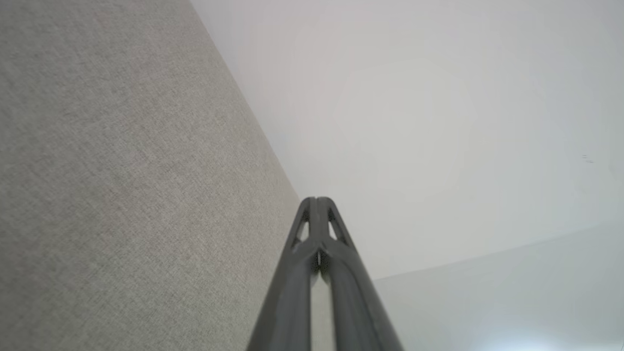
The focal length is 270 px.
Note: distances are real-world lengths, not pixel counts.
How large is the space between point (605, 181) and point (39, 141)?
924 millimetres

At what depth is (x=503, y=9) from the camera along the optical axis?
0.416 meters

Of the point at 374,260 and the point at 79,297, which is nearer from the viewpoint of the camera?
the point at 79,297

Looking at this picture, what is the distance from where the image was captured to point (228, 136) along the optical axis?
31.6 centimetres

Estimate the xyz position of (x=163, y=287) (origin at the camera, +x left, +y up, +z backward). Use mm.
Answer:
(101, -76, -185)

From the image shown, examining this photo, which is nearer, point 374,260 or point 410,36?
point 410,36

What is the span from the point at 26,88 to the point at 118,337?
0.149 metres

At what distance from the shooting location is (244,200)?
0.994 ft

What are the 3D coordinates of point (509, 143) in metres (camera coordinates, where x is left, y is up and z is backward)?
(-0.423, 0.069, -0.551)

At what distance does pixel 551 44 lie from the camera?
432 mm

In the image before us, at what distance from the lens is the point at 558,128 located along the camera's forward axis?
1.691 feet

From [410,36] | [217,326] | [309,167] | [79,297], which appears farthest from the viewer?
[309,167]

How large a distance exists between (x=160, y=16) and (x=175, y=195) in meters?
0.199

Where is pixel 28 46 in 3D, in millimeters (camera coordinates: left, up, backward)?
(166, 75, -148)

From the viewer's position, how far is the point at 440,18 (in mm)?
452

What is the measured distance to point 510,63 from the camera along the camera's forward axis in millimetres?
462

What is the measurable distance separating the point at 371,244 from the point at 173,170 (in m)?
0.660

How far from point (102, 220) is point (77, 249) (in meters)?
0.020

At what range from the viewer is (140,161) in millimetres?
196

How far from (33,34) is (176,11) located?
19.1 centimetres

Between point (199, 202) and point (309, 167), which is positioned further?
point (309, 167)

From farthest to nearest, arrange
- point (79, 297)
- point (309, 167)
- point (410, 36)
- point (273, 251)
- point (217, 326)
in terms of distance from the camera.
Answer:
point (309, 167) > point (410, 36) > point (273, 251) > point (217, 326) > point (79, 297)

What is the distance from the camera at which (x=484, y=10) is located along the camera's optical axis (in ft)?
1.391
